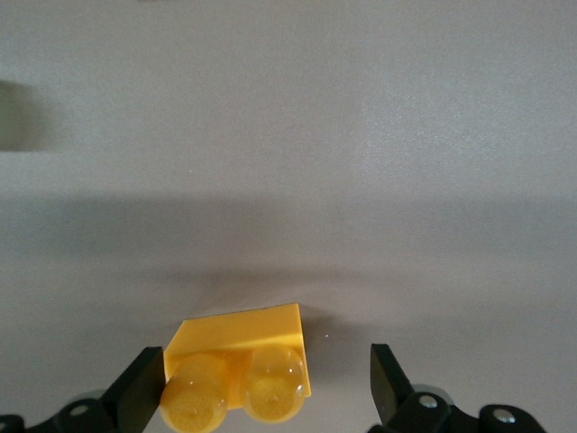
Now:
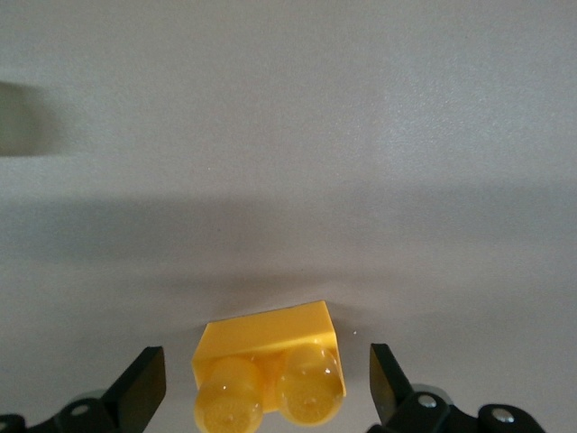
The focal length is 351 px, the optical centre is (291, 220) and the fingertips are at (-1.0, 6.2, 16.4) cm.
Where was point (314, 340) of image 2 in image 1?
[282, 341]
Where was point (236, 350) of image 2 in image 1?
[207, 347]
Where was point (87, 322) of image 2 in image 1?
[67, 315]
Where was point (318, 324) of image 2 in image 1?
[288, 325]
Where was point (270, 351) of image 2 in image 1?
[239, 349]
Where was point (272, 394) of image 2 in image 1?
[237, 391]
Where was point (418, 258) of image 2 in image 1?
[391, 266]
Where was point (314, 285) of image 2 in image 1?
[289, 288]
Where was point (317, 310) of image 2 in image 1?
[289, 312]
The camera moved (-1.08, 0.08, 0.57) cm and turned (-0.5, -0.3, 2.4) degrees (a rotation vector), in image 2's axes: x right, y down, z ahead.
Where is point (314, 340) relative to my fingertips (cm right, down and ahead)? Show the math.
Match in image 1: (282, 341)
Lens distortion: small
Corrected for the turn = (282, 341) rotated by (0.5, 0.3, -2.4) degrees = (289, 338)
Disparity in x = 289 − 314 = -25 px
Pixels from centre = 289 − 291 = -2 px
Depth = (focal length × move right − pixels from centre × move ahead) / disparity = (351 × (-1.08) − (-2) × 0.57) / (-25) = (-379.08 − (-1.14)) / (-25) = -377.94 / (-25) = 15.1 cm
Right of the camera = (x − centre x) × depth / focal length = (314 − 291) × 15.1 / 351 = 1.0 cm
Down from the camera = (y − centre y) × depth / focal length = (340 − 220) × 15.1 / 351 = 5.2 cm
Offset = (right, down, depth) − fingertips = (1.0, 5.2, 15.1) − (-1.0, 6.2, 16.4) = (2.0, -1.0, -1.3) cm
Would closing now pinch that exact spot? maybe
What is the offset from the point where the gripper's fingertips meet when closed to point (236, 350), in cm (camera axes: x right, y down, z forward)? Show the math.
Match in image 1: (207, 347)
Lens distortion: small
Corrected for the turn = (207, 347) rotated by (0.5, 0.3, -2.4) degrees = (215, 347)
Disparity in x = 215 − 236 = -21 px
Pixels from centre = 215 − 291 = -76 px
Depth = (focal length × move right − pixels from centre × move ahead) / disparity = (351 × (-1.08) − (-76) × 0.57) / (-21) = (-379.08 − (-43.32)) / (-21) = -335.76 / (-21) = 16.0 cm
Right of the camera = (x − centre x) × depth / focal length = (236 − 291) × 16.0 / 351 = -2.5 cm
Down from the camera = (y − centre y) × depth / focal length = (350 − 220) × 16.0 / 351 = 5.9 cm
Offset = (right, down, depth) − fingertips = (-2.5, 5.9, 16.0) − (-1.0, 6.2, 16.4) = (-1.5, -0.3, -0.4) cm
Would closing now pinch that exact spot? yes
